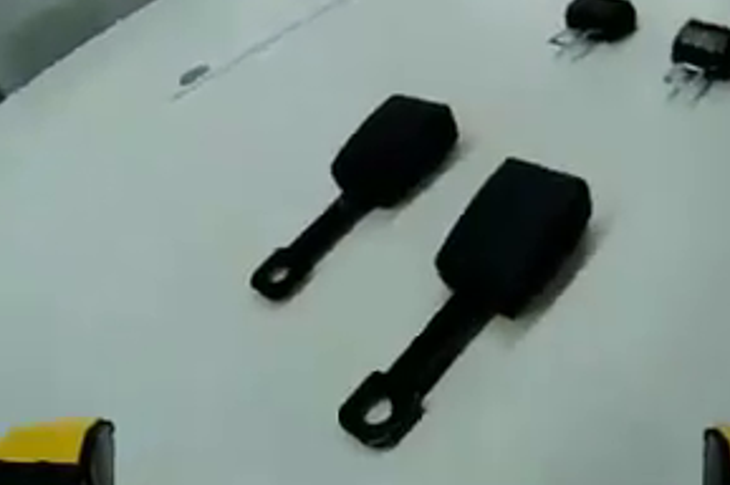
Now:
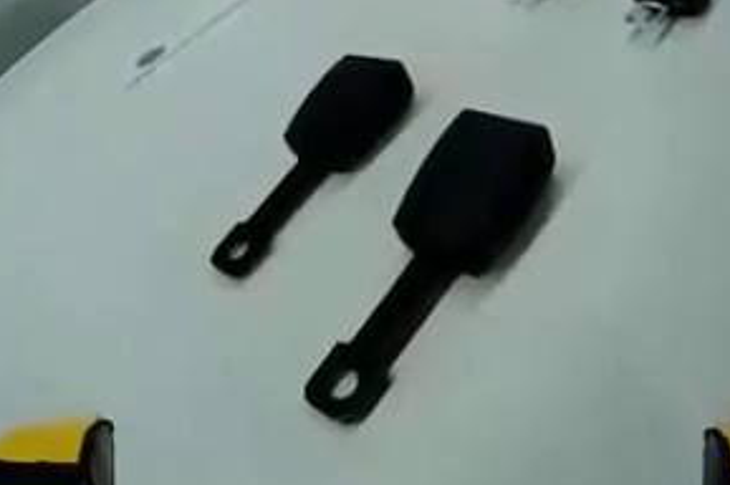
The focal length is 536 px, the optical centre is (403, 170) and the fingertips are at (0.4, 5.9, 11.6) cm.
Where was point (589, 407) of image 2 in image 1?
[615, 447]
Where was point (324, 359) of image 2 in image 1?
[359, 387]
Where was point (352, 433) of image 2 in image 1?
[382, 457]
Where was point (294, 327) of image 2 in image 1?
[329, 353]
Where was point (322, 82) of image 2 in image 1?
[369, 119]
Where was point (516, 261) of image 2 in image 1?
[550, 305]
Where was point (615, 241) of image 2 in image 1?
[647, 291]
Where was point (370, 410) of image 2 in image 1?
[401, 437]
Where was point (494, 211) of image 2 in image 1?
[531, 257]
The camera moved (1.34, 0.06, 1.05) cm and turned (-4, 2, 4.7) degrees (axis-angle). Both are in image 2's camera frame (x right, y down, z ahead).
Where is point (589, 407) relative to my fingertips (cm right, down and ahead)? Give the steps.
Match in image 1: (615, 447)
Lens distortion: too large to triangulate
Depth: about 17.3 cm
Right of the camera: about 6.7 cm
Down from the camera: about 8.6 cm
Offset = (right, down, depth) - fingertips = (6.7, 8.6, 17.3) - (0.4, 5.9, 11.6) = (6.3, 2.7, 5.7) cm
Would the fingertips close on that exact spot? no
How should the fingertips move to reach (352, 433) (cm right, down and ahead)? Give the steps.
Match in image 1: (382, 457)
Lens distortion: too large to triangulate
Depth: about 19.3 cm
Right of the camera: about -2.0 cm
Down from the camera: about 10.3 cm
Offset = (right, down, depth) - fingertips = (-2.0, 10.3, 19.3) - (0.4, 5.9, 11.6) = (-2.4, 4.4, 7.7) cm
Would the fingertips close on that exact spot? no
